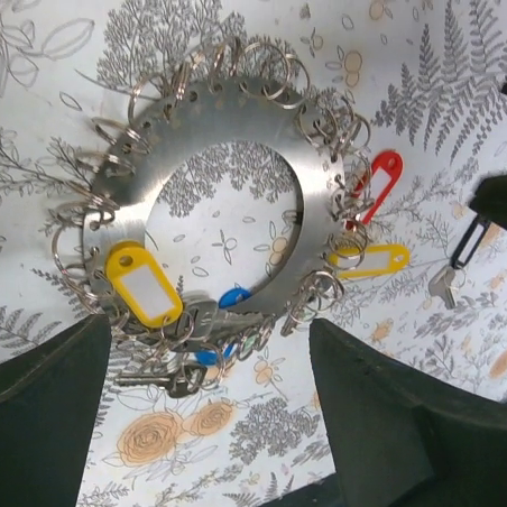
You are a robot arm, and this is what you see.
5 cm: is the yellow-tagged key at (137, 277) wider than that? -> no
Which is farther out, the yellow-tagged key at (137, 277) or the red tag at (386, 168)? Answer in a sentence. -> Out of the yellow-tagged key at (137, 277) and the red tag at (386, 168), the one further from the camera is the red tag.
